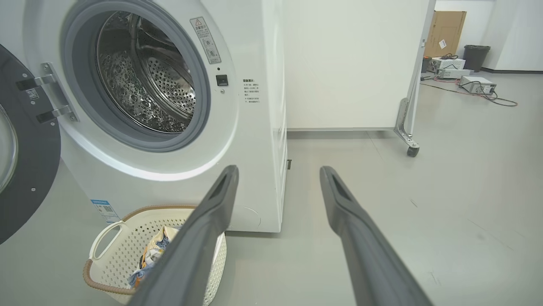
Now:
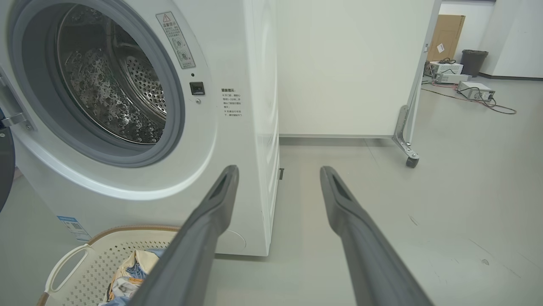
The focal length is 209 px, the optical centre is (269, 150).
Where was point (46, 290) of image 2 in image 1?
[90, 257]
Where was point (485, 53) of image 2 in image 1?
[487, 48]
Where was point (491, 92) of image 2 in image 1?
[492, 86]
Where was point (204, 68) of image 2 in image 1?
[229, 62]
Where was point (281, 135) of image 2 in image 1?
[288, 129]
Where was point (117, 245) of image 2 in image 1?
[146, 223]
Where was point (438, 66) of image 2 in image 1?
[441, 62]
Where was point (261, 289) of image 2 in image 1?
[275, 261]
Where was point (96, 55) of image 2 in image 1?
[122, 57]
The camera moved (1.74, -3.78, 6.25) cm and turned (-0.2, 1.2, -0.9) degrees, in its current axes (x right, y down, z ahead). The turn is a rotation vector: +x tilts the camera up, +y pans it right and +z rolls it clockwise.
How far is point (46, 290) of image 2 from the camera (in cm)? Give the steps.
Same point in image 1: (90, 257)
Lens distortion: too large to triangulate
Depth by eye ≈ 35.1 cm
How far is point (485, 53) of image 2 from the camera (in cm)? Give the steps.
Same point in image 1: (487, 48)
Lens distortion: too large to triangulate
Depth by eye ≈ 213.8 cm
